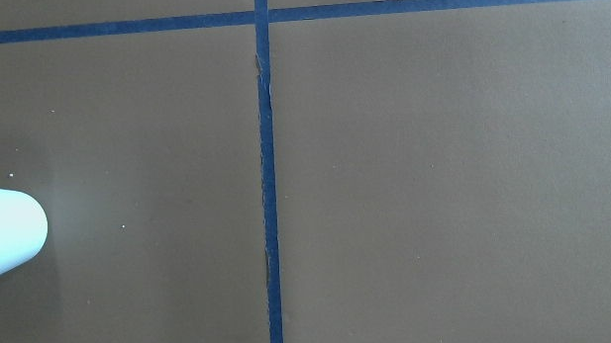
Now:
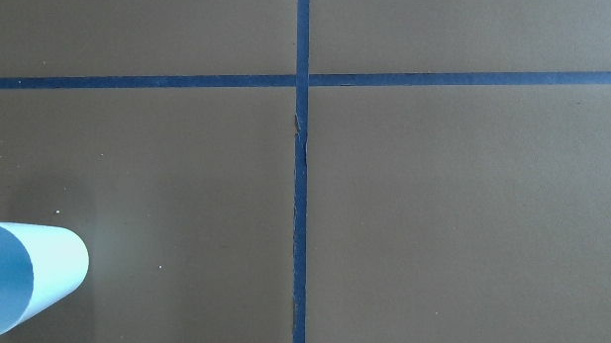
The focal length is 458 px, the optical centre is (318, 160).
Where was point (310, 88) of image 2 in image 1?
[270, 24]
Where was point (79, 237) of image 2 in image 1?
[35, 200]
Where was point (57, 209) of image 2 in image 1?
[10, 171]
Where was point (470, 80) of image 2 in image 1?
[444, 4]
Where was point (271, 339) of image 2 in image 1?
[245, 295]
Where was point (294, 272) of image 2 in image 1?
[265, 223]
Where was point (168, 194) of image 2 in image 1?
[126, 149]
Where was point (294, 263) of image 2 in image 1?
[264, 214]
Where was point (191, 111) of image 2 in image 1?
[144, 58]
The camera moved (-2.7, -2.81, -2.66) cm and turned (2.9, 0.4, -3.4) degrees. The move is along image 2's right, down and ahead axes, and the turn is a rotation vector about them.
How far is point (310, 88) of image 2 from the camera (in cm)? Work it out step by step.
Match in image 1: (270, 24)
Lens distortion: small
With the camera's turn undone = (270, 24) rotated by (-2.9, -0.4, 3.4) degrees = (275, 46)
Parallax in y = 46 - 88 = -42 px
Pixels from centre = 46 - 160 = -114 px
Depth = (focal length * move down - pixels from centre * move ahead) / parallax = (458 * (-2.81) - (-114) * (-2.66)) / (-42) = (-1286.98 - 303.24) / (-42) = -1590.22 / (-42) = 37.9 cm
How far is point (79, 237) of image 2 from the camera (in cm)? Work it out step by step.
Match in image 1: (35, 200)
Lens distortion: small
With the camera's turn undone = (35, 200) rotated by (-2.9, -0.4, 3.4) degrees = (27, 207)
Parallax in x = 27 - 79 = -52 px
Pixels from centre = 27 - 318 = -291 px
Depth = (focal length * move right - pixels from centre * move ahead) / parallax = (458 * (-2.7) - (-291) * (-2.66)) / (-52) = (-1236.6 - 774.06) / (-52) = -2010.66 / (-52) = 38.7 cm
